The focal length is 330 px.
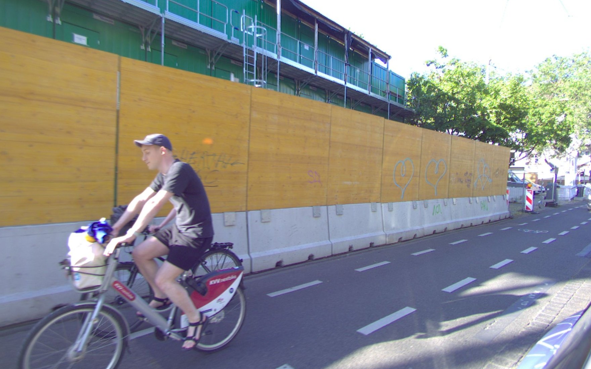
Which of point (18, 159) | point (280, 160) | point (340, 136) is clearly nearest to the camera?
point (18, 159)

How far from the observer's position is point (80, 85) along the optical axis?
150 inches

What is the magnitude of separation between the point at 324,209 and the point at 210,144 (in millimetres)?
2815

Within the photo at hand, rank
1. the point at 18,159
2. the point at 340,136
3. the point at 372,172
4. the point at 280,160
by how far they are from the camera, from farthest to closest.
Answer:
the point at 372,172 → the point at 340,136 → the point at 280,160 → the point at 18,159

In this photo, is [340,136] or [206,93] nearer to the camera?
[206,93]

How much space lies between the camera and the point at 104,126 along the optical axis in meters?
4.05

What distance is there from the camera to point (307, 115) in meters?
6.36

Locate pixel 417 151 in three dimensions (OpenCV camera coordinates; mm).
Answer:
(3408, -894, 9470)

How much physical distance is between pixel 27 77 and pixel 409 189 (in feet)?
27.7

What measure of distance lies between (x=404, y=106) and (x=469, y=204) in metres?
11.9

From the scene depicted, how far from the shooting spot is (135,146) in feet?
14.2

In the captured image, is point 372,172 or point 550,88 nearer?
point 372,172

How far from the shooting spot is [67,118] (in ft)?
12.3

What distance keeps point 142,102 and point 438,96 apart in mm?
20828

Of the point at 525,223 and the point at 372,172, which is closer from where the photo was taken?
the point at 372,172

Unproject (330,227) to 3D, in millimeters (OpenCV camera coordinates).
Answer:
(734, 854, 6964)

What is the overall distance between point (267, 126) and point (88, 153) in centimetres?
276

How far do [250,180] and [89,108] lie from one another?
8.38 feet

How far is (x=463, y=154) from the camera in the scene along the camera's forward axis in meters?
11.5

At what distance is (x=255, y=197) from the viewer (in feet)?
18.6

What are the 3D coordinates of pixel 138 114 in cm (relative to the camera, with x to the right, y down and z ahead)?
(-208, -89, 431)

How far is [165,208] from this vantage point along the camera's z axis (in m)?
2.42

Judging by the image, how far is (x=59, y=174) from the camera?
3767 millimetres
